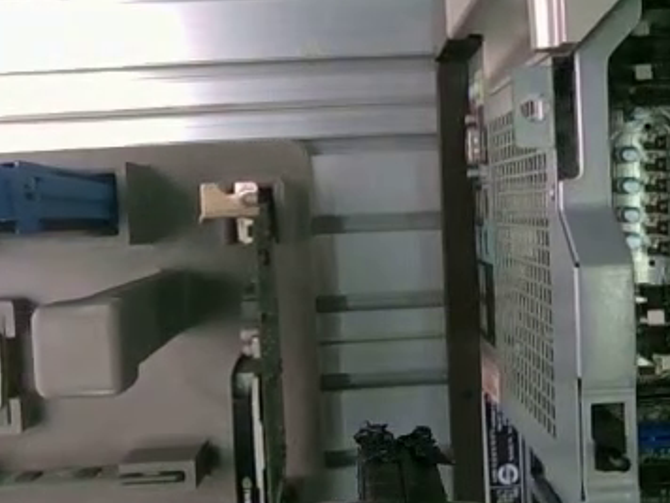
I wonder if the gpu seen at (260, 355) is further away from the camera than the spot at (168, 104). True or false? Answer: False
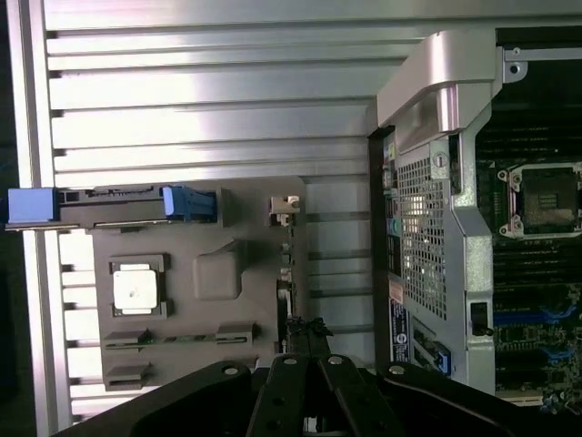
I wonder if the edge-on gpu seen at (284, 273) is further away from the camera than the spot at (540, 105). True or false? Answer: False
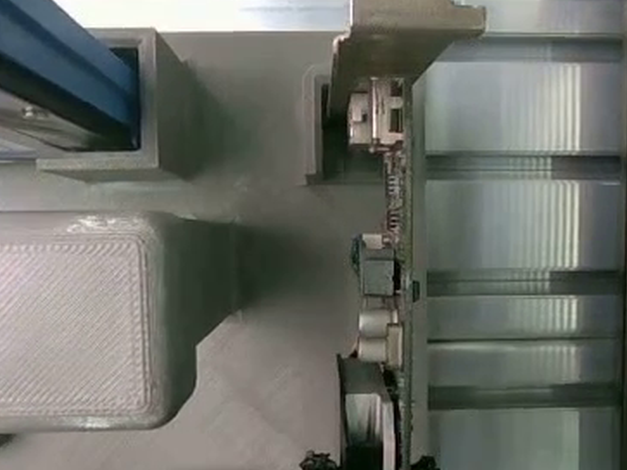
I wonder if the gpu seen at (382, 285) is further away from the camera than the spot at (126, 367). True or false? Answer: True
